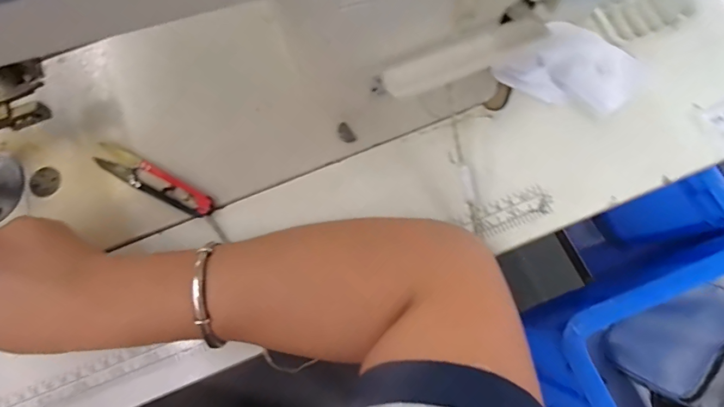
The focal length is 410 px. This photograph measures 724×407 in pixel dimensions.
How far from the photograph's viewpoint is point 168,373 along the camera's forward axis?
282 millimetres

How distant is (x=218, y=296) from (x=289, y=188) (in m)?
0.105

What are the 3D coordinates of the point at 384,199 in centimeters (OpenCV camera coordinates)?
(1.7, -0.3, 31.8)

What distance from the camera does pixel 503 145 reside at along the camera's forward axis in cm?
31.4

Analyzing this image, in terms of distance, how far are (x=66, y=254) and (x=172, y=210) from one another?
7.5cm

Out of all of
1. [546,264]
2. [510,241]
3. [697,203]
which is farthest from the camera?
[546,264]

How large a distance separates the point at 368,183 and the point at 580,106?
0.170 metres

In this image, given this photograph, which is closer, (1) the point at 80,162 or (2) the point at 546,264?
(1) the point at 80,162

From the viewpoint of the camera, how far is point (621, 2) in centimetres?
34.2

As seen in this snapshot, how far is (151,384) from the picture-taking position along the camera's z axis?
0.280 m

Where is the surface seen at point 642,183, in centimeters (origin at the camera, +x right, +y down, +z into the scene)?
(20.6, -1.5, 30.1)

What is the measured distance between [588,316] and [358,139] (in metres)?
0.246

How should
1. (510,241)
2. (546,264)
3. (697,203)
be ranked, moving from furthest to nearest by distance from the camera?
(546,264)
(697,203)
(510,241)

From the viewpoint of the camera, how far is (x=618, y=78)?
0.314 m

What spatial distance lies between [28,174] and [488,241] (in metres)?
0.353

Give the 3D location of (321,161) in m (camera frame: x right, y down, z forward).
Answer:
(-0.031, -0.033, 0.318)

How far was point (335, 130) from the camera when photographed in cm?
32.2

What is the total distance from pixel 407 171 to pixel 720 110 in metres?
0.242

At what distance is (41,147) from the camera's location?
0.319 metres

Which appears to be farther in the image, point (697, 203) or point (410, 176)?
point (697, 203)

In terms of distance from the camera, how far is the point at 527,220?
0.988 ft

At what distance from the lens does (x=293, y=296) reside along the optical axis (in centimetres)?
23.5

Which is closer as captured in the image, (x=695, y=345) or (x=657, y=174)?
(x=657, y=174)
